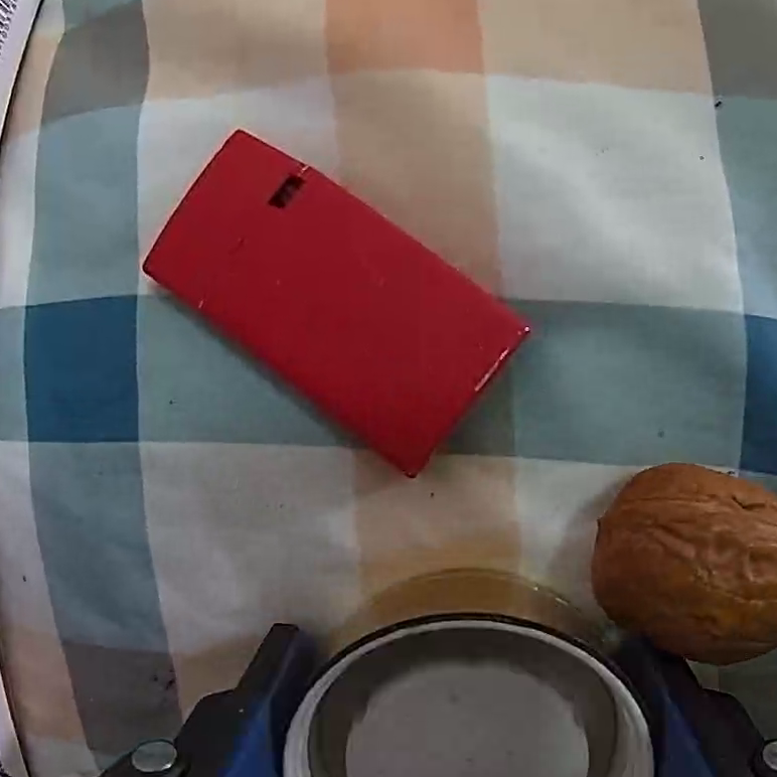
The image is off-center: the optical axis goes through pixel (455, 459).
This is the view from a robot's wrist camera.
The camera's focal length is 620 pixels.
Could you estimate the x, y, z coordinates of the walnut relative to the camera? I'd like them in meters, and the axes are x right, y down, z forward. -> [0.035, 0.013, 0.087]
